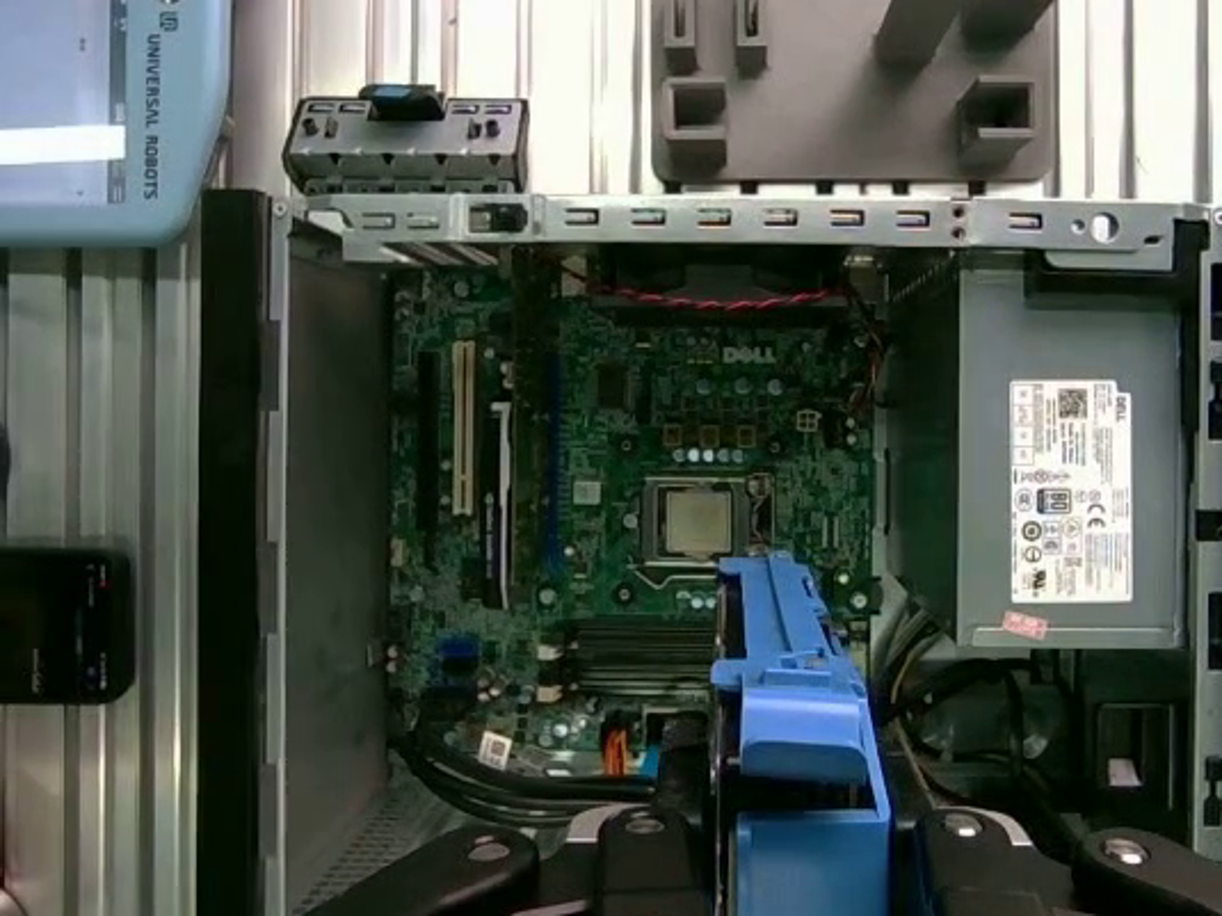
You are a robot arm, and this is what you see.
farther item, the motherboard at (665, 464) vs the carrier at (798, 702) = the motherboard
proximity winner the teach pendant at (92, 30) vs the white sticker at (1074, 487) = the white sticker
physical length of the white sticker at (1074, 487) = 3.0 in
